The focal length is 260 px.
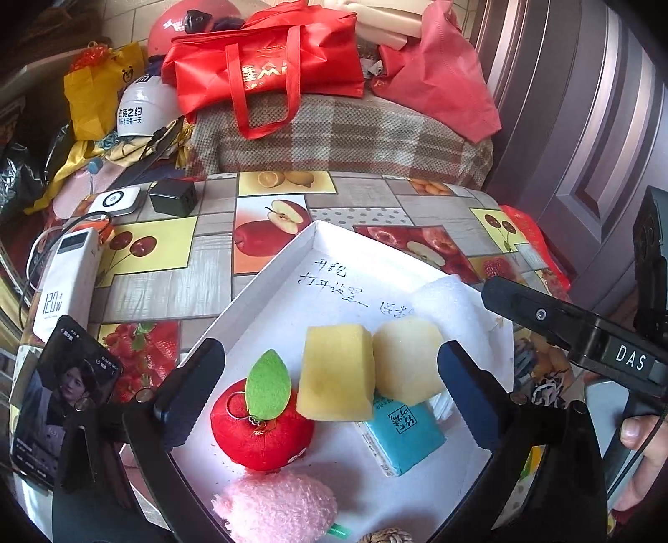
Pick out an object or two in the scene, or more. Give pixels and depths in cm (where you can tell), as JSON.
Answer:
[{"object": "red plush apple", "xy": [264, 427], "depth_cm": 13.0}, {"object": "pink plush", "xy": [276, 508]}, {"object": "white power bank", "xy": [63, 280]}, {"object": "white foam block", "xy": [453, 309]}, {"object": "yellow sponge", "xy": [336, 372], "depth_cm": 14.3}, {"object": "white tray", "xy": [267, 272], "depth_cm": 22.5}]

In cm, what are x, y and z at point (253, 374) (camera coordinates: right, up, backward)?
(-4.6, -6.0, -14.0)

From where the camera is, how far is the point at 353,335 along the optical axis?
6.44 inches

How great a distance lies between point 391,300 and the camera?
0.883 ft

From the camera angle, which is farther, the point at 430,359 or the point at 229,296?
the point at 229,296

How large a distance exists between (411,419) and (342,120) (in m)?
0.515

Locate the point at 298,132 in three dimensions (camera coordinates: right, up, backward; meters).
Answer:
(-0.065, 0.287, -0.466)

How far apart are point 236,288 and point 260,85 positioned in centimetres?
36.4

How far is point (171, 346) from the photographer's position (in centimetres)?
19.6

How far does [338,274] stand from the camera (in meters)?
0.281

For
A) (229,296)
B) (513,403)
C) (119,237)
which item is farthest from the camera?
(119,237)

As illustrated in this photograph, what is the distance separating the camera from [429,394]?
15.4 cm

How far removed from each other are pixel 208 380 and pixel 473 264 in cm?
36.4

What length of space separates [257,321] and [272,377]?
9.3 cm

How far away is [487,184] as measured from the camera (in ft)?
2.010

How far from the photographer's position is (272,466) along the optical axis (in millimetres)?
124

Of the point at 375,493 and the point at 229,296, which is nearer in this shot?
the point at 375,493

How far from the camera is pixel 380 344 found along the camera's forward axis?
172 mm
